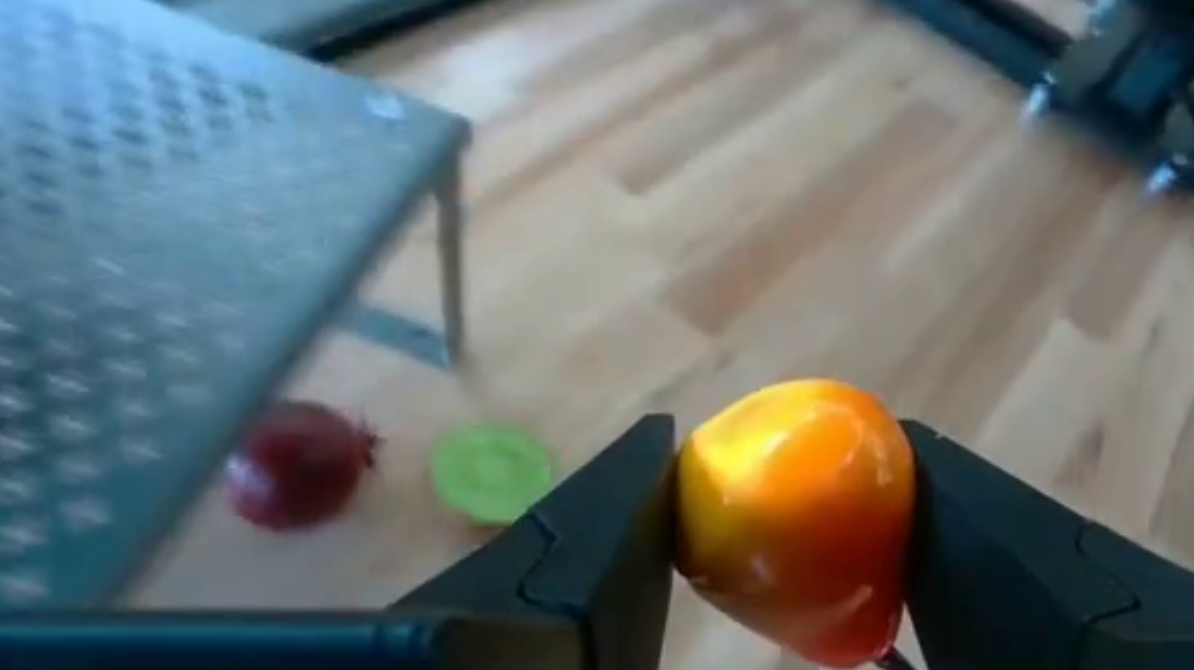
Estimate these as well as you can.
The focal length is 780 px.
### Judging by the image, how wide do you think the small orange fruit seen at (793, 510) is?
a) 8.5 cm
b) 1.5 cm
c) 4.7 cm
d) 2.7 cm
d

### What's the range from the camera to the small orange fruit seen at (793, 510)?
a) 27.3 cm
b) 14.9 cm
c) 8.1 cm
c

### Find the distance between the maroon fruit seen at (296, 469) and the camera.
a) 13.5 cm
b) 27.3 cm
b

